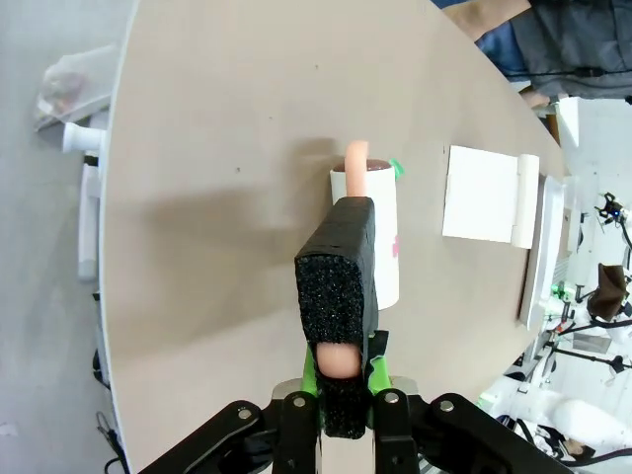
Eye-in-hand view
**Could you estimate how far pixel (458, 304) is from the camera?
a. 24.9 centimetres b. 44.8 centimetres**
b

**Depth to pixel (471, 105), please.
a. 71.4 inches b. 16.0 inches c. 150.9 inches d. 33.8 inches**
b

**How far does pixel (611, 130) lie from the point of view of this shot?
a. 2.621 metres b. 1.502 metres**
a

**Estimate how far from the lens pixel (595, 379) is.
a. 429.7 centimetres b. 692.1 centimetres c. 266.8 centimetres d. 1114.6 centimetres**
c

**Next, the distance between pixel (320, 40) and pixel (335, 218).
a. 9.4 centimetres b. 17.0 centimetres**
b

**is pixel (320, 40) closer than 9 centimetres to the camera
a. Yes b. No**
b

